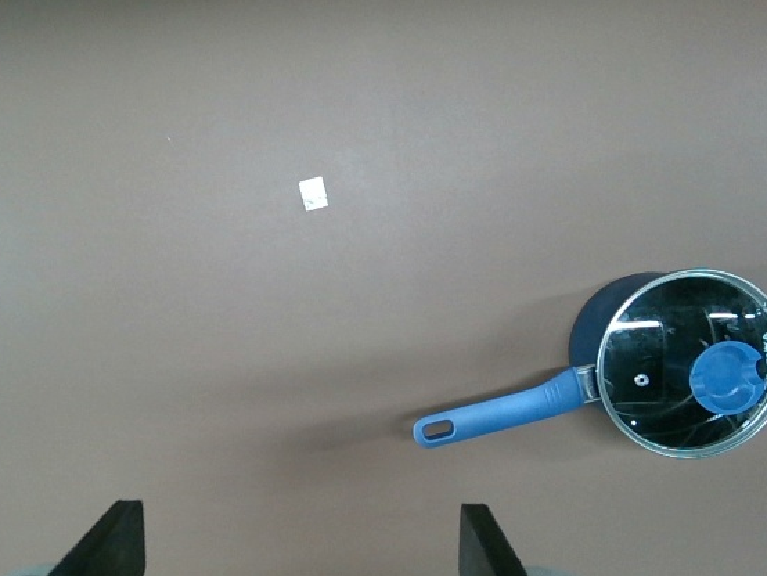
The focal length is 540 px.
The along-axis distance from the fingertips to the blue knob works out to 27.0 centimetres.
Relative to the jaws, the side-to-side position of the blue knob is 32.7 centimetres right.
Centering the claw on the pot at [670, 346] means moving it 30.6 centimetres right and 0.3 centimetres up.
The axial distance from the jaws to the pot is 31.1 centimetres.
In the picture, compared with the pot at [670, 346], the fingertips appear lower.
